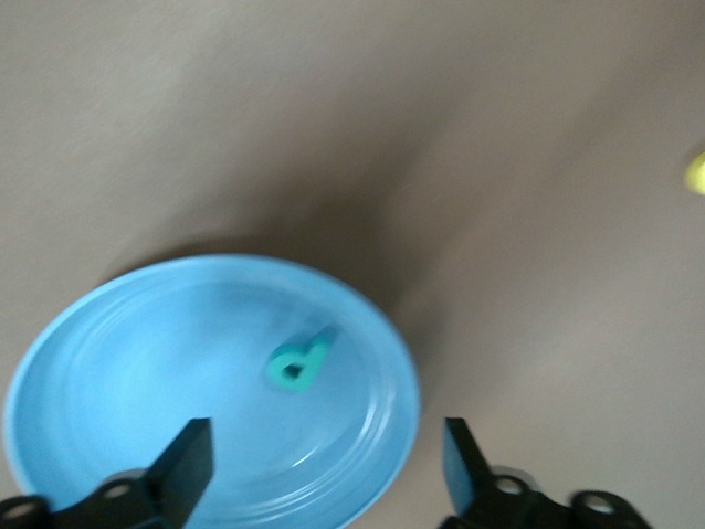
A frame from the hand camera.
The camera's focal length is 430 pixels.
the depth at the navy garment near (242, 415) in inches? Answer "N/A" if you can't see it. N/A
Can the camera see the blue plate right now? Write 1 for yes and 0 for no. 1
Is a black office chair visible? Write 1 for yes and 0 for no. 0
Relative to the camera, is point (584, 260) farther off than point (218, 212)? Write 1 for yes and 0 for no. 1
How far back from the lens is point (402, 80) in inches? 7.7 in.
